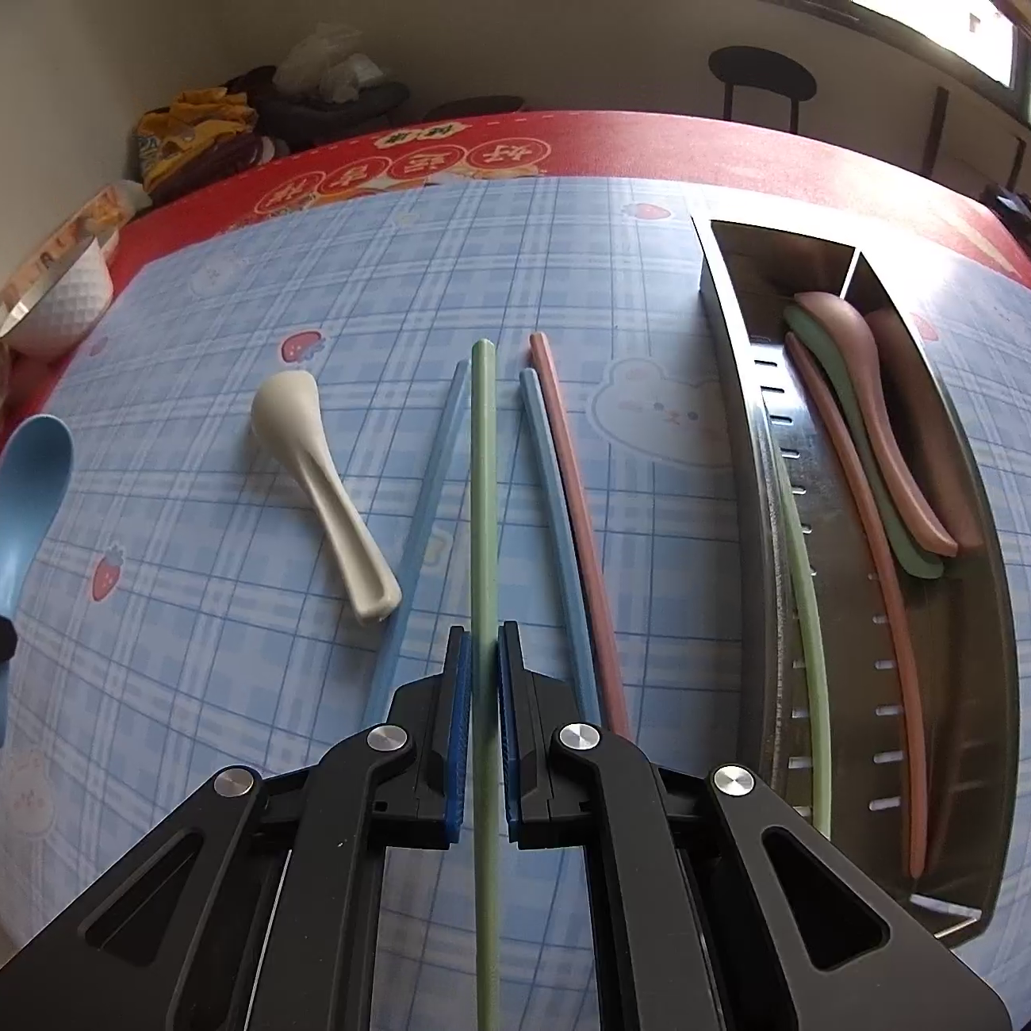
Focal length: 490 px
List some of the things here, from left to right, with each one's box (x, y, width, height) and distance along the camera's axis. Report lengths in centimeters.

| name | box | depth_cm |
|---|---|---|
| white spoon | [251, 370, 150, 253] | 18.8 |
| black chair | [422, 95, 104, 27] | 77.6 |
| blue chopstick | [519, 368, 84, 355] | 14.5 |
| pink spoon | [795, 292, 163, 265] | 14.8 |

